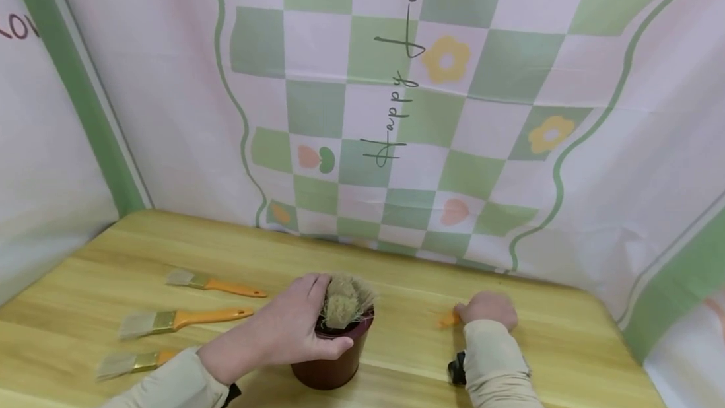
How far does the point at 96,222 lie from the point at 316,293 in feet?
1.705

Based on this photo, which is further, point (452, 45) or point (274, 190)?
point (274, 190)

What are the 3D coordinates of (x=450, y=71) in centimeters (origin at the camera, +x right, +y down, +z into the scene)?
(11.3, -19.0, 42.1)

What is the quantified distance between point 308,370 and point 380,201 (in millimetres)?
311

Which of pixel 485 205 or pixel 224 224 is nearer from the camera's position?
pixel 485 205

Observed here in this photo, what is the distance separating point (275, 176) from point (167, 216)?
310 millimetres

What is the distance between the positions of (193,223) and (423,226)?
19.51 inches

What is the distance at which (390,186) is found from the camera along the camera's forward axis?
0.539 metres

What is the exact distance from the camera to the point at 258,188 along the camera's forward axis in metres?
0.624

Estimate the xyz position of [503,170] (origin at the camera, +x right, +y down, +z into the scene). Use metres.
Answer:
(0.214, -0.056, 0.493)

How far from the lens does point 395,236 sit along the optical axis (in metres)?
0.611

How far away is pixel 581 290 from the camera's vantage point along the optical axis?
2.123 ft

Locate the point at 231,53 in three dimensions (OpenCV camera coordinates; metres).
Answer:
(-0.181, -0.231, 0.437)

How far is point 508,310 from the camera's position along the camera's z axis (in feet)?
1.550

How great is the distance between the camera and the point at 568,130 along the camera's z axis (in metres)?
0.446

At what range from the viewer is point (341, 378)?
1.390ft

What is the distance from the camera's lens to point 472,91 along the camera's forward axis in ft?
1.395

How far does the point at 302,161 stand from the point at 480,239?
0.358m

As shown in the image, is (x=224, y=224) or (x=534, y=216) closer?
(x=534, y=216)

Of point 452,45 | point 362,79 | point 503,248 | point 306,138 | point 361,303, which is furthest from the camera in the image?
point 503,248

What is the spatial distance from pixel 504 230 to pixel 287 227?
428 mm

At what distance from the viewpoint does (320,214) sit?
2.023 feet

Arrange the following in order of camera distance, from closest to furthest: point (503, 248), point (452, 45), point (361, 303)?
point (361, 303), point (452, 45), point (503, 248)
